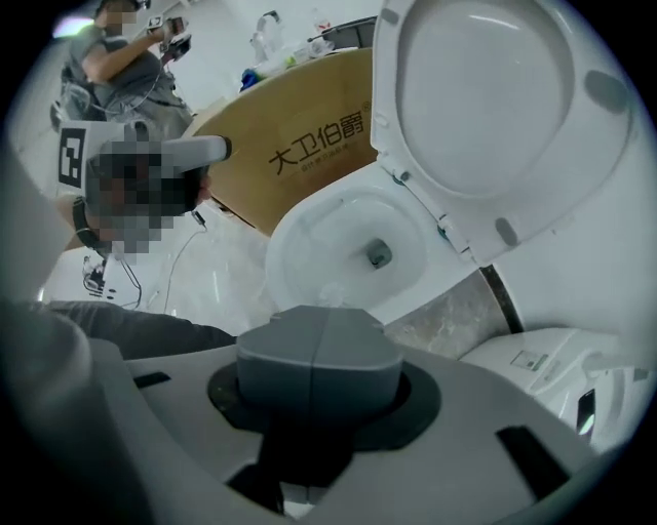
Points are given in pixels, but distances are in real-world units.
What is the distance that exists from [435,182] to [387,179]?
14.8cm

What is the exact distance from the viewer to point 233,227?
1018mm

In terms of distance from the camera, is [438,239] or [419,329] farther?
[419,329]

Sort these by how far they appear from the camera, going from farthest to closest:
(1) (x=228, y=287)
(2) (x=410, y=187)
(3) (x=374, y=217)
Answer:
(1) (x=228, y=287), (3) (x=374, y=217), (2) (x=410, y=187)

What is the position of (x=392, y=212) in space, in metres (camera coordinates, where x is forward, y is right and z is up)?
(0.393, 0.171, 0.128)

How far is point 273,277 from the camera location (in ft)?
1.25

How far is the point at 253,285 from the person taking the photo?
2.918 feet

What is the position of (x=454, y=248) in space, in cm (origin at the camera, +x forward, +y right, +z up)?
(26.2, 25.0, 2.3)

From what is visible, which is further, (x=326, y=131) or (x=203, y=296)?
(x=203, y=296)

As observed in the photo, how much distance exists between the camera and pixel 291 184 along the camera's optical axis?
0.53 meters

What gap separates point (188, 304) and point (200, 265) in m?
0.36

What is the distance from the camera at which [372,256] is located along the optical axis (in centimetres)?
54.4

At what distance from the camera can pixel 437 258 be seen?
0.893 ft

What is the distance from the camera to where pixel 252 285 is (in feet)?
2.92

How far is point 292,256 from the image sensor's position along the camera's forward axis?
16.25 inches

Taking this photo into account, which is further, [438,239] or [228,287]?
[228,287]

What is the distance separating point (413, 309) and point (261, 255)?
2.877 ft

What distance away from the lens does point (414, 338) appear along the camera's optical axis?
22.22 inches

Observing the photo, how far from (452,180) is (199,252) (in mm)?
1541

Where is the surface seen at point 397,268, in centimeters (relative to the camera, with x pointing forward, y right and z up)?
(40.1, 18.6, -2.2)

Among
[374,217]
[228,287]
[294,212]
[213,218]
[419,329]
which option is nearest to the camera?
[294,212]

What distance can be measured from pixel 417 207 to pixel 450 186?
0.344ft

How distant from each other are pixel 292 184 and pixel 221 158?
47.0cm
